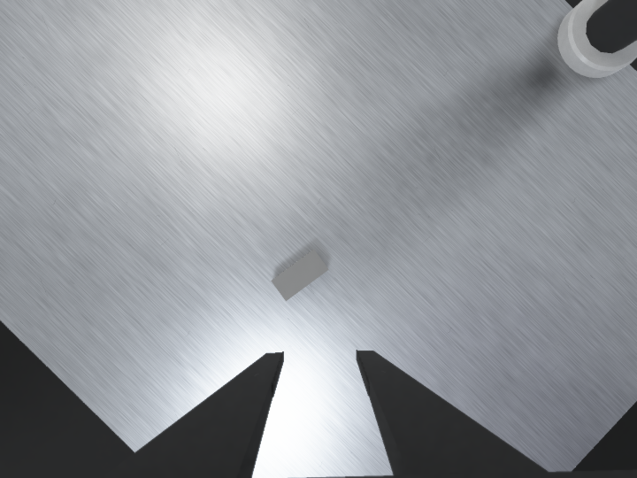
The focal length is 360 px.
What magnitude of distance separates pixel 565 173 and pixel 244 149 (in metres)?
0.374

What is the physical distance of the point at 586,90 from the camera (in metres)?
0.427

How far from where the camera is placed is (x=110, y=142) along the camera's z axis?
412 mm

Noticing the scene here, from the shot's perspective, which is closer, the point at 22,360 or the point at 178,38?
the point at 178,38

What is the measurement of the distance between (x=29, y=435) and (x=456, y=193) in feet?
5.171

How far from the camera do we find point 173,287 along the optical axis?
41.0 cm

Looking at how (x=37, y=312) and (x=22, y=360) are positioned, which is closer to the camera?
(x=37, y=312)

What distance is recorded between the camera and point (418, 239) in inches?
16.47

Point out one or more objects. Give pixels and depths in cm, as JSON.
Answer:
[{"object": "block", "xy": [299, 274], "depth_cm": 39.1}]

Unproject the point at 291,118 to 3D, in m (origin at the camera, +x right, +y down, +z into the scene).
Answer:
(-0.031, -0.139, 0.418)

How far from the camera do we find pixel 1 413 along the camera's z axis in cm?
123.3

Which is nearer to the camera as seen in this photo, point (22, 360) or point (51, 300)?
point (51, 300)

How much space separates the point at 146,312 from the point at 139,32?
0.319 m

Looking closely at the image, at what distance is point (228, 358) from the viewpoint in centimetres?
41.0

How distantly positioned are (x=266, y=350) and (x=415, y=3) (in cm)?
43.6

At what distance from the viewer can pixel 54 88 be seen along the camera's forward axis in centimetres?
41.2

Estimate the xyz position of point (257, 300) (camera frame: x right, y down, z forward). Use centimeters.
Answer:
(-6.9, 7.0, 41.3)

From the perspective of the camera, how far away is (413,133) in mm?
421
